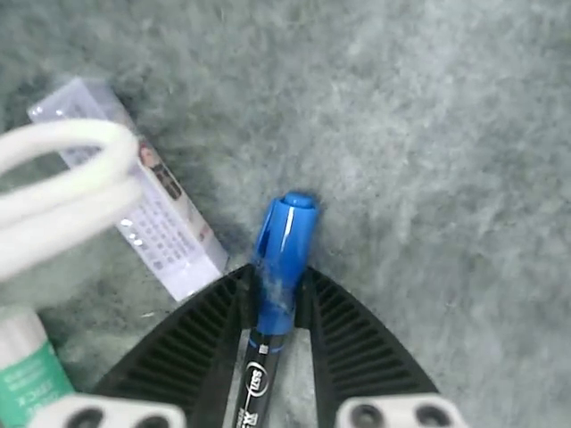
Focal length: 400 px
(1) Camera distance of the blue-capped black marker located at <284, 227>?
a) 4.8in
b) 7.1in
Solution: a
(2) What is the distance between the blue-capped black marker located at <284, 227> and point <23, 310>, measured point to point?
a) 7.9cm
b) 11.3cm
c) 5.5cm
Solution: a
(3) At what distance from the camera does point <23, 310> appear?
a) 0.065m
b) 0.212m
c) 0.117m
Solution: c
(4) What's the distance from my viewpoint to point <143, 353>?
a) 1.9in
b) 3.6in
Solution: b
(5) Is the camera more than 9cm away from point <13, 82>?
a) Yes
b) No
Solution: a
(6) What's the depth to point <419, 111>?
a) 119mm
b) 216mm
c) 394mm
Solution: a
